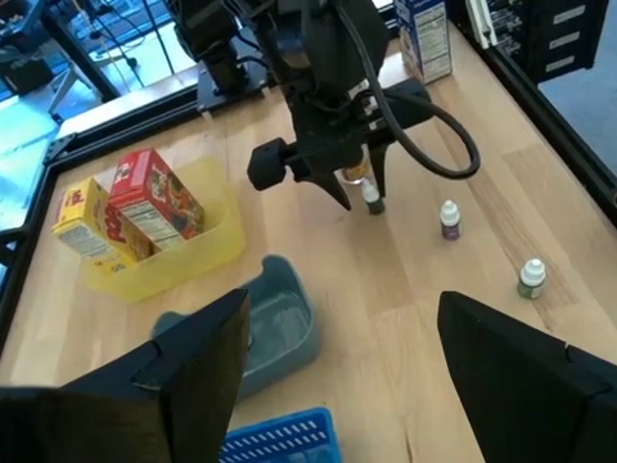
Which side of the frame should the arm head for if it wants to avoid the yellow tray at [214, 248]: left or right?
A: left
B: right
Answer:
B
Suppose the image is cut in two down the middle and only the left piece is saved. Is the red carton at [151, 197] in the saved piece?
A: yes
B: no
Answer:
A
